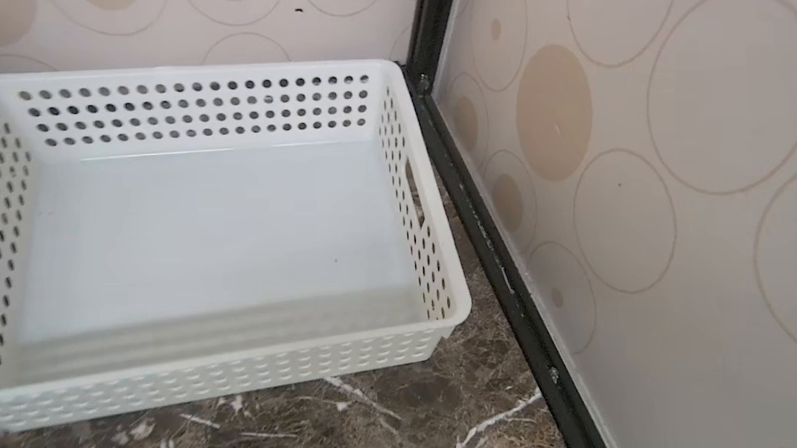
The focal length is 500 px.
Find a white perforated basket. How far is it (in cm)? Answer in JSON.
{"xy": [213, 247], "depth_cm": 43.4}
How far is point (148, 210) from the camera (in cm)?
44.2
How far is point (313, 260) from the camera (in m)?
0.441
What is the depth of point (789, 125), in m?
0.258
